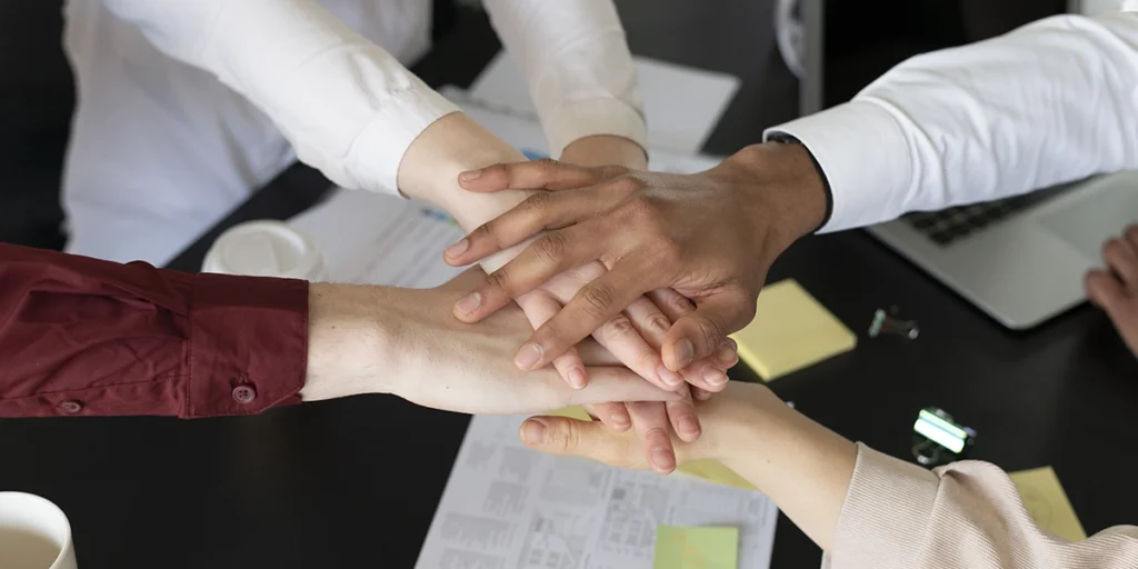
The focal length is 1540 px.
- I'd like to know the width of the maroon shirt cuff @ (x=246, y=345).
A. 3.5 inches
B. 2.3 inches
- A. 3.5 inches
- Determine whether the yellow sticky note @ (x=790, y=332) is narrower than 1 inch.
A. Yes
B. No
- B. No
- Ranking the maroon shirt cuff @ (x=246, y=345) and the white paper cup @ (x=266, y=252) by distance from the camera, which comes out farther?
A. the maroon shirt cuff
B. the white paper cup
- B. the white paper cup
